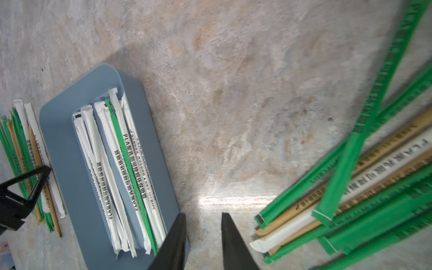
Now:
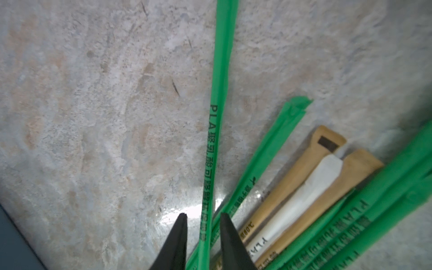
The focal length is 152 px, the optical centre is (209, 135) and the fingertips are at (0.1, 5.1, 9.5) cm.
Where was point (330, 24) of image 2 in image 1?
out of view
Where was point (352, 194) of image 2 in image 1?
out of view
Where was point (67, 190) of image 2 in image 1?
[215, 88]
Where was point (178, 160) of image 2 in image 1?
[343, 64]
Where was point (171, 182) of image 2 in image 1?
[327, 85]
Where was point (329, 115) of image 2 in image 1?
out of view
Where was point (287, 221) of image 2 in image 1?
out of view
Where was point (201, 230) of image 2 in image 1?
[359, 123]
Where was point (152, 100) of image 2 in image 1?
[337, 7]
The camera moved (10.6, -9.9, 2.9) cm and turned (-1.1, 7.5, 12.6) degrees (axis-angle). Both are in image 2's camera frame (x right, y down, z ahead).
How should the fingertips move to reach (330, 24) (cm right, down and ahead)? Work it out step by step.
In image 1: out of view, so can't triangulate
Depth by eye ≈ 7.9 cm
Right of the camera ≈ 6.4 cm
Down from the camera ≈ -5.4 cm
Offset = (right, down, depth) - fingertips = (6.4, -5.4, 7.9) - (0.1, 5.1, 9.5) = (6.3, -10.5, -1.6) cm
Between the fingers? no
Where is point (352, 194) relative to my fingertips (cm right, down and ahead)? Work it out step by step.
In image 1: out of view, so can't triangulate
Depth by eye ≈ 8.9 cm
Right of the camera ≈ 8.5 cm
Down from the camera ≈ 3.3 cm
Offset = (right, down, depth) - fingertips = (8.5, 3.3, 8.9) - (0.1, 5.1, 9.5) = (8.4, -1.8, -0.6) cm
Between the fingers? no
